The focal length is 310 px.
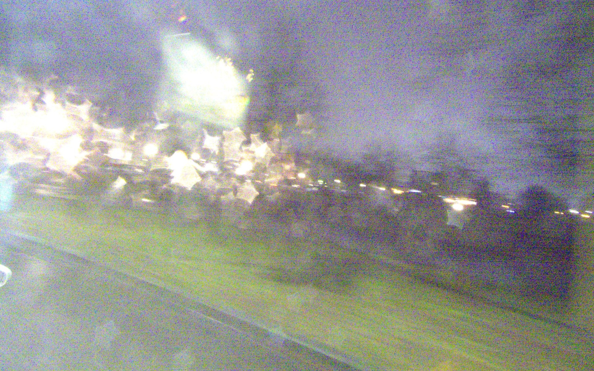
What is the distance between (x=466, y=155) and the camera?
113ft

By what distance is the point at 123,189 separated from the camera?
19997 millimetres

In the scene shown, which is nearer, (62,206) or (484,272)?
(484,272)

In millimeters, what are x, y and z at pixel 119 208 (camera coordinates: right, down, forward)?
(-6070, 473, 10376)

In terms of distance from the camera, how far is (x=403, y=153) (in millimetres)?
45357

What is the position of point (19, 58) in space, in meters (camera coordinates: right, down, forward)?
(-6.67, -3.12, 7.31)

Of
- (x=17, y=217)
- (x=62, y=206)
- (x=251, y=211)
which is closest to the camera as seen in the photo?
(x=17, y=217)

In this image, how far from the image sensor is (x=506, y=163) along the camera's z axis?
395 inches

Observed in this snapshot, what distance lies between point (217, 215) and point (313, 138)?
6897 mm

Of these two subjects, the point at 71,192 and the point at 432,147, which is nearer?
the point at 71,192

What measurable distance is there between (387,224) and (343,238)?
4.83 m

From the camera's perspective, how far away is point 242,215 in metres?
11.9

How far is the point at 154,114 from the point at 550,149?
46.4 feet

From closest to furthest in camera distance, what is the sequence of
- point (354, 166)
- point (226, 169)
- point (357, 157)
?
point (226, 169) → point (357, 157) → point (354, 166)

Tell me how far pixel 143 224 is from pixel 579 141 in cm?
1288

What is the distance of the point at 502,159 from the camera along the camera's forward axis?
11048 mm

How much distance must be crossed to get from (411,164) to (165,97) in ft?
117

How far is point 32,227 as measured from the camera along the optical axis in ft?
19.3

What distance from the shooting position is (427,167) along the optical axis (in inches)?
1380

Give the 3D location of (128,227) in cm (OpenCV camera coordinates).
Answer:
(-401, 75, 722)

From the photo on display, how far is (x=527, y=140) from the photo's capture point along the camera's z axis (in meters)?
9.92

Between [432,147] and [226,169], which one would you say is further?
[432,147]

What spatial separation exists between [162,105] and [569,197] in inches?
461
